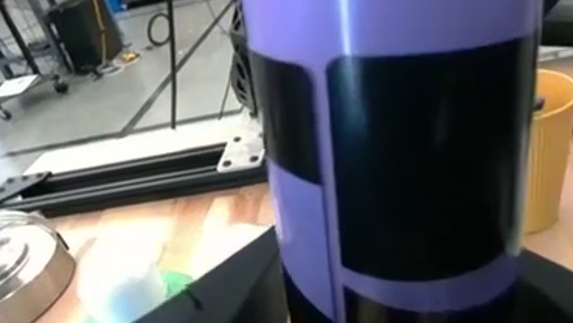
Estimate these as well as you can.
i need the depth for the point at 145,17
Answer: Approx. 17.3 feet.
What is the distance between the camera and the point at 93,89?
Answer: Approx. 13.2 feet.
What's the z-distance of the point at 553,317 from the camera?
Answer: Approx. 0.2 feet.
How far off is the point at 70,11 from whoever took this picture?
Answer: Approx. 13.6 feet.
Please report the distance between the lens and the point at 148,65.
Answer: Approx. 13.9 feet.
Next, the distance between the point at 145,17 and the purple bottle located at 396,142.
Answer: Approx. 18.4 feet.
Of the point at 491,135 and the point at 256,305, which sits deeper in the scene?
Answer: The point at 256,305.
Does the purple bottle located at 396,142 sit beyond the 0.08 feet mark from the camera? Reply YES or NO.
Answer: YES.
